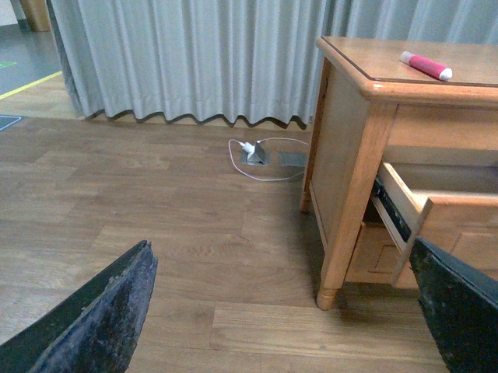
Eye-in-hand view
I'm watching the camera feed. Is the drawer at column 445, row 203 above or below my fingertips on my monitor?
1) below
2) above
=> 2
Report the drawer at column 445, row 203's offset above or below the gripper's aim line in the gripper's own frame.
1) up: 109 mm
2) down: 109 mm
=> 2
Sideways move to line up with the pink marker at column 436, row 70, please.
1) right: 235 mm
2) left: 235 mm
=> 1
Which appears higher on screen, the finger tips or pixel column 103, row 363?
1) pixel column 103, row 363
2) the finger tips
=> 2
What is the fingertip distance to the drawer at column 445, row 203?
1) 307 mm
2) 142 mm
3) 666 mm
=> 1
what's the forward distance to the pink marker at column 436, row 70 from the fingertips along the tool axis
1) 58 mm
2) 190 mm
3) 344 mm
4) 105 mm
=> 3
